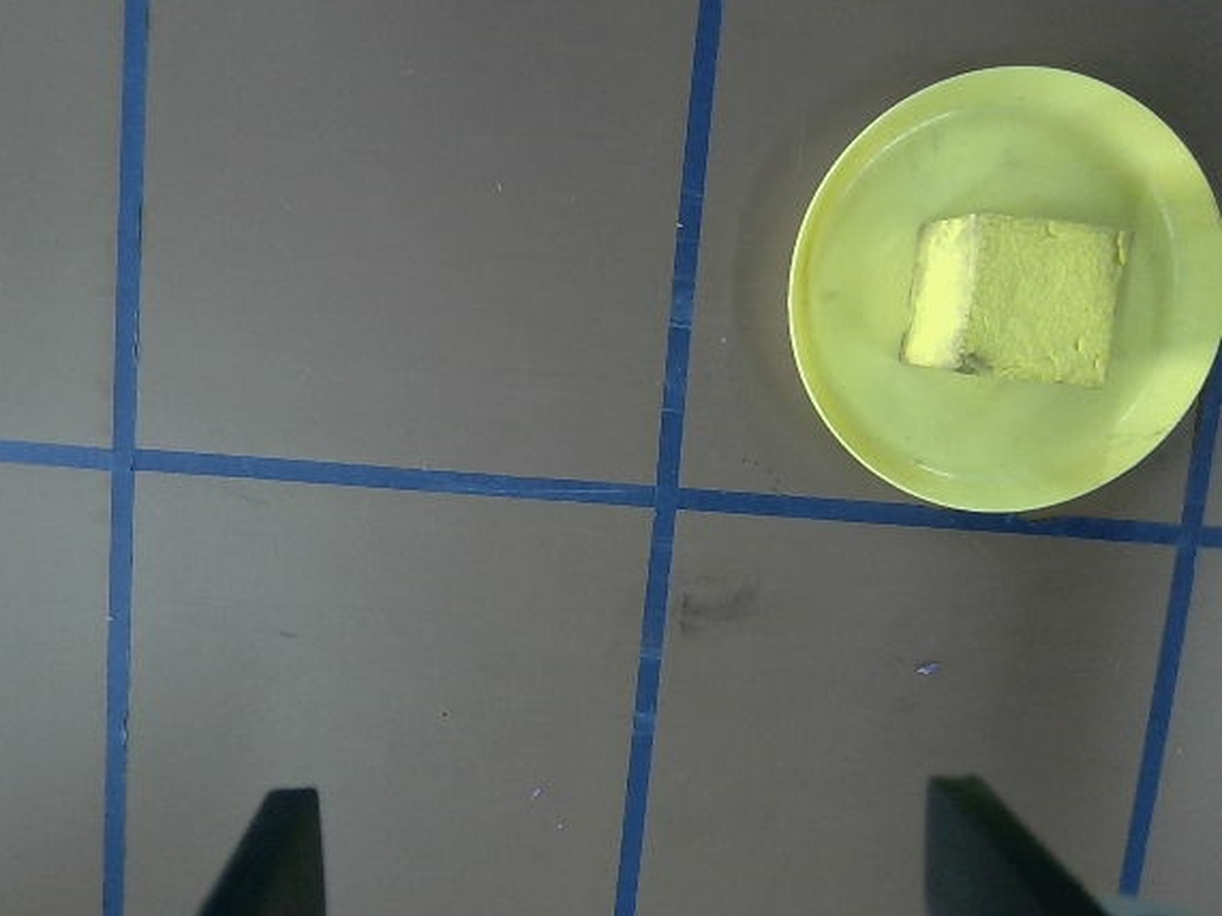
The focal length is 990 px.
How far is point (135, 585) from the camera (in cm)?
45.1
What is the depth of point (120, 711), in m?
0.460
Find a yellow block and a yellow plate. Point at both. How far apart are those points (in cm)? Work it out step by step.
Yellow block: pixel (1019, 298), depth ~ 36.9 cm
Yellow plate: pixel (859, 352), depth ~ 43.1 cm
Difference across the image ~ 4.3 cm
Depth difference = 43.1 - 36.9 = 6.2 cm
Total distance = sqrt(difference across the image**2 + depth difference**2) = sqrt(4.3**2 + 6.2**2) = 7.5 cm
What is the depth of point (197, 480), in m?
0.444
